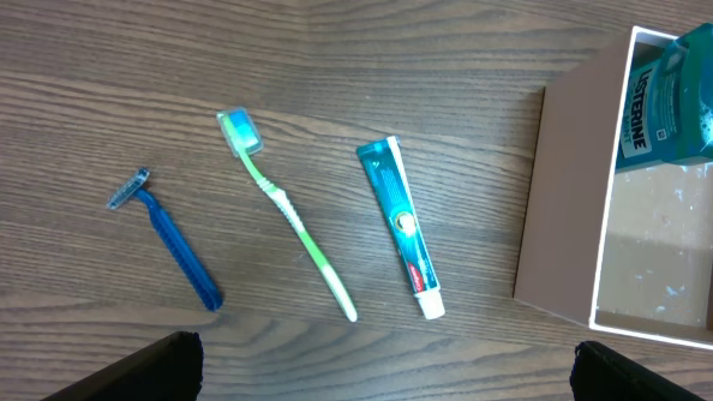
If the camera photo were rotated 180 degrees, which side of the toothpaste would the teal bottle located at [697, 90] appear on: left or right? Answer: left
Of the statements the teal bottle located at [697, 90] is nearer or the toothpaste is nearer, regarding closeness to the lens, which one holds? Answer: the teal bottle is nearer
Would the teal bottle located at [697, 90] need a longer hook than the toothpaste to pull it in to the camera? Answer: no
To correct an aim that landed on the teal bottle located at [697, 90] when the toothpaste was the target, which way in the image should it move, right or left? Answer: left
